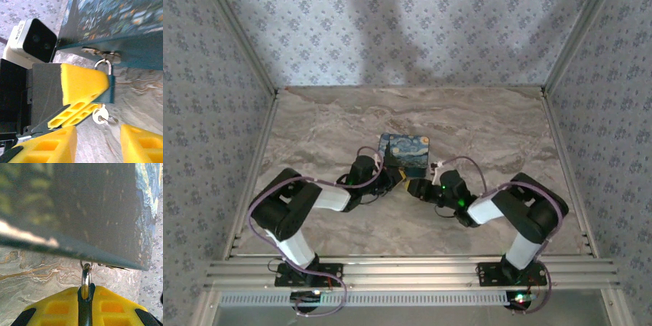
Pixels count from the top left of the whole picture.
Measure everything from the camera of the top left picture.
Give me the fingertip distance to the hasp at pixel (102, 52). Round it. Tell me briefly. Distance from the claw tips to the hasp at pixel (102, 52) is estimated at 6 centimeters.
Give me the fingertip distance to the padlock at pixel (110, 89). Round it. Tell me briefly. Distance from the claw tips to the padlock at pixel (110, 89) is estimated at 4 centimeters.
